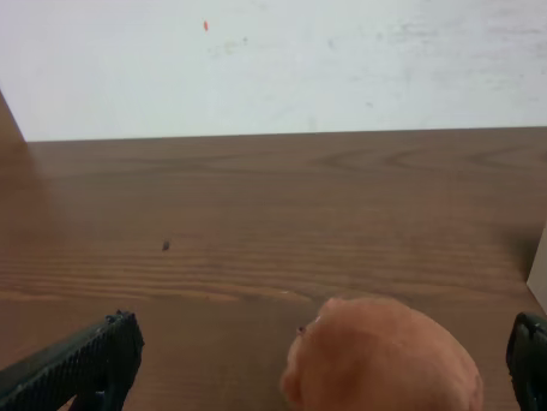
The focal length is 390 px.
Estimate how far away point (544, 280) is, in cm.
30.1
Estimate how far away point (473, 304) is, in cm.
31.4
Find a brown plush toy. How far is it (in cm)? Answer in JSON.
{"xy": [378, 361], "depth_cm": 18.9}
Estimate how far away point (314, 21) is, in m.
0.534
